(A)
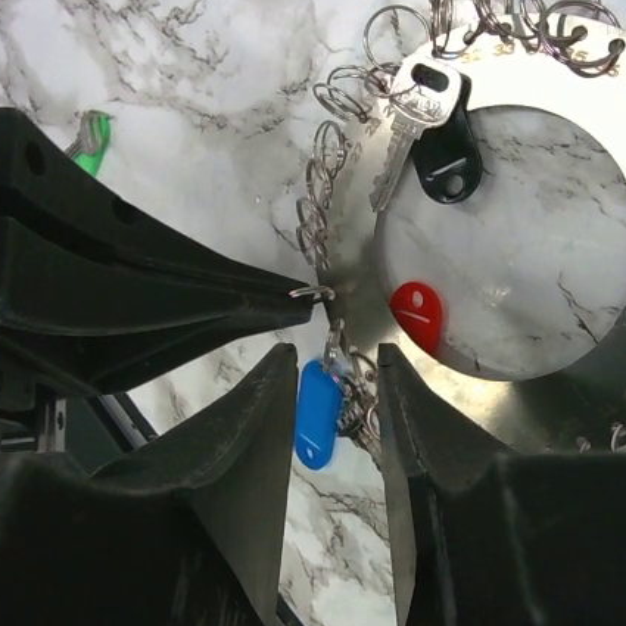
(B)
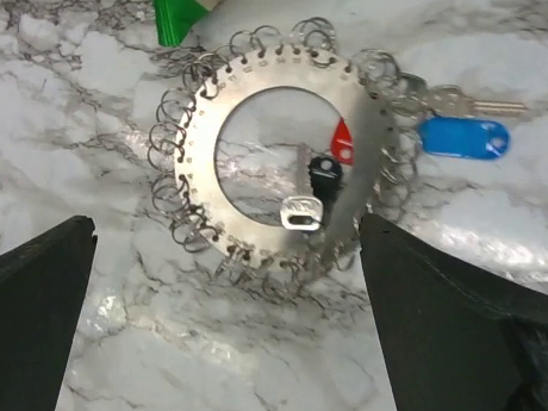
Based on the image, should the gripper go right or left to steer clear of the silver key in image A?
left

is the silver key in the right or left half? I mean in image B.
right

